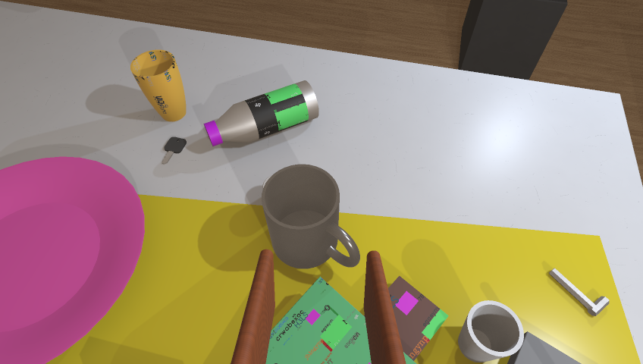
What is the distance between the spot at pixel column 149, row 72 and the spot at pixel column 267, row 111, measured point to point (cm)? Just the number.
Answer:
16.8
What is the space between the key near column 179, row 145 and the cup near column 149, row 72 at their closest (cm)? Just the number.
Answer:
2.9
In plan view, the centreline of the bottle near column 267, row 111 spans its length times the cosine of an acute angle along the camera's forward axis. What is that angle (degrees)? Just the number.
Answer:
65
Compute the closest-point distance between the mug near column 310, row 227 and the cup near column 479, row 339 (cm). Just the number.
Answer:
10.2
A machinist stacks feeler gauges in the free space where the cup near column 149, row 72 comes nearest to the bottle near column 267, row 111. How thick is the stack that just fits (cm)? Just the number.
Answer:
5.5
